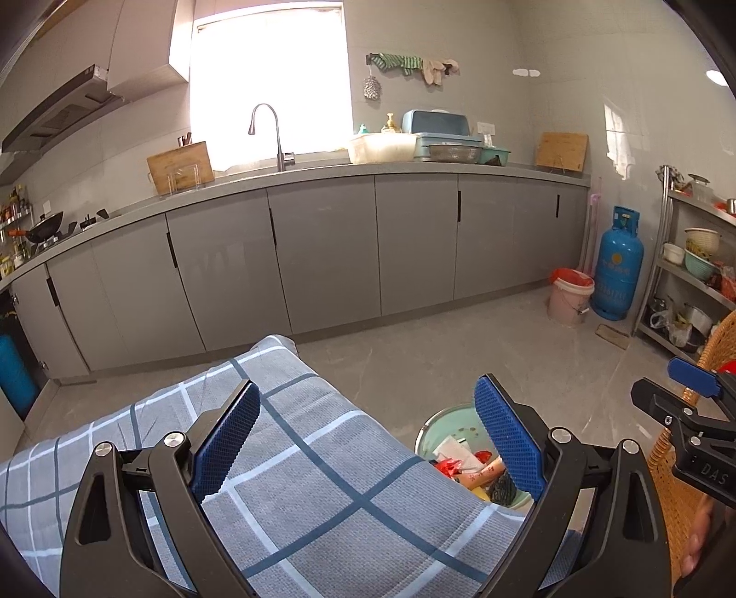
The checked tablecloth @ (295, 469) lies at roughly 0.271 meters from the camera.
Depth comparison of the surface at (314, 250) and the surface at (305, 119): the farther is the surface at (305, 119).
The surface at (413, 211) lies at roughly 1.169 meters from the camera.
Seen from the camera, the surface at (537, 179) lies at a depth of 1.277 meters.
Measured from the camera, the surface at (458, 422) is 0.474 meters away.
Looking through the camera, the surface at (272, 331) is about 1.220 meters away.
The surface at (499, 138) is at a depth of 1.683 meters.
